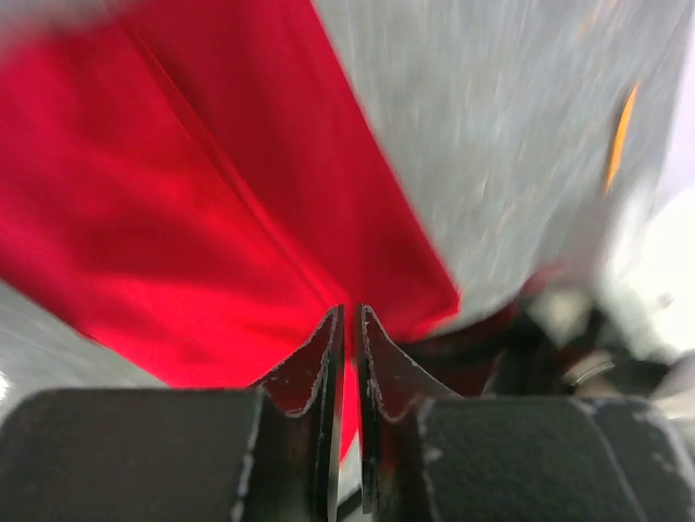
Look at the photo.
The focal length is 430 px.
Prompt: Quick one: depth of the surface at (x=634, y=35), in centimeters? Reply in plain English.
Response: It's 36.7 cm away.

Prompt: Quick one: depth of the surface at (x=553, y=204), in centimeters? Reply in plain English.
Response: It's 36.7 cm away.

Prompt: Quick one: depth of the surface at (x=83, y=101), in centimeters? Reply in plain English.
Response: It's 14.1 cm away.

Prompt: Quick one: depth of the surface at (x=466, y=299), in centimeters? Reply in plain English.
Response: It's 32.4 cm away.

Prompt: Quick one: depth of the surface at (x=234, y=185), in centimeters? Reply in plain English.
Response: It's 18.3 cm away.

Prompt: Quick one: depth of the surface at (x=654, y=412), in centimeters? Reply in plain English.
Response: It's 3.3 cm away.

Prompt: Now find how far the surface at (x=312, y=34) is from the surface at (x=83, y=101). (in centimeters) Reply in plain English.
Response: That's roughly 9.6 cm.

Prompt: Is distance camera to the surface at (x=312, y=34) smaller than 44 cm? Answer yes or no.
Response: Yes.

